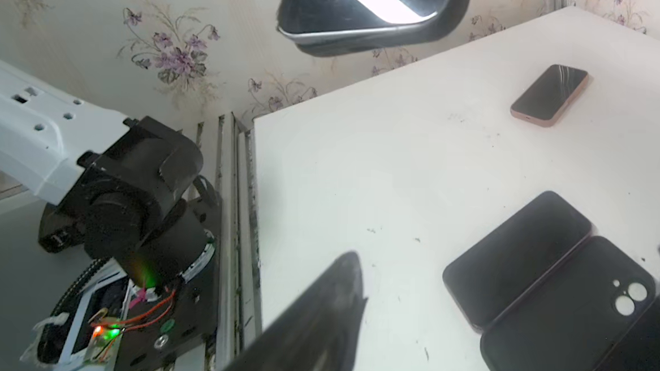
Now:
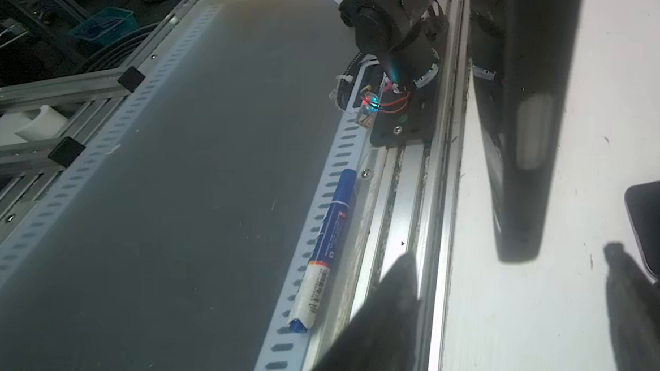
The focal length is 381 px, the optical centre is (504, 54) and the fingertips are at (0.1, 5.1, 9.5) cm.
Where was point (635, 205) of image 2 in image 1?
[453, 279]
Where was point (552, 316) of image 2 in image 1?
out of view
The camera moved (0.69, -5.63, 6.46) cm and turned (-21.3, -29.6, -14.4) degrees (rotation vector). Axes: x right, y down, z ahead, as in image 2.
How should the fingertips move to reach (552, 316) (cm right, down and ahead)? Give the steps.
Same point in image 1: out of view, so can't triangulate
Depth by eye ≈ 28.5 cm
Right of the camera ≈ 3.6 cm
Down from the camera ≈ 18.4 cm
From the fingertips = (right, down, depth) - fingertips = (3.6, 18.4, 28.5) - (0.1, 5.1, 9.5) = (3.5, 13.3, 19.0) cm
Between the fingers? no
